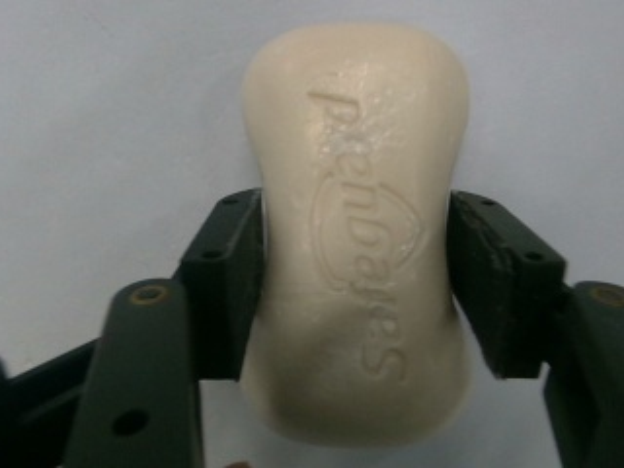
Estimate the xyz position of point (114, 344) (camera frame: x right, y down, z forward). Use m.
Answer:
(-0.028, 0.016, 0.061)

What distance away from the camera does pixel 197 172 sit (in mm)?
116

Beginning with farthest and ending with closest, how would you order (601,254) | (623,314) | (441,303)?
(601,254)
(441,303)
(623,314)

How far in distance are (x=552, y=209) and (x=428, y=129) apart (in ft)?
0.184

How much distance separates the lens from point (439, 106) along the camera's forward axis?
0.081 meters

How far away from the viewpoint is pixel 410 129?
0.259 feet

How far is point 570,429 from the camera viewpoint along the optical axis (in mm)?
64

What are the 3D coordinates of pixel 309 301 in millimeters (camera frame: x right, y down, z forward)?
(0, 13, 80)

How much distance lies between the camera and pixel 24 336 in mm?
117

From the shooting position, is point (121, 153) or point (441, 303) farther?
point (121, 153)

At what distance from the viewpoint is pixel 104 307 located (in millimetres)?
116

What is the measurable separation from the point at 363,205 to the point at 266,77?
0.105 ft

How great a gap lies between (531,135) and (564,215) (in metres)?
0.024

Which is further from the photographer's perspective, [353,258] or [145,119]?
[145,119]

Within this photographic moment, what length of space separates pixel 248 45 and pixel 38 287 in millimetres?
88

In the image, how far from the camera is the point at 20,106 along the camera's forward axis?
119mm

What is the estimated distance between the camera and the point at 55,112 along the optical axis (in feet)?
0.388

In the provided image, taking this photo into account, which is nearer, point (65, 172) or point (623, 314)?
point (623, 314)

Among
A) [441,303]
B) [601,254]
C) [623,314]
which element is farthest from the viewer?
[601,254]

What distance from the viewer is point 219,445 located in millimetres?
114

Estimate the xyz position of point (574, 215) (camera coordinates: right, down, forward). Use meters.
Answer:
(0.072, -0.005, 0.112)

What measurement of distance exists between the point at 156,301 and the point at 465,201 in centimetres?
6.6
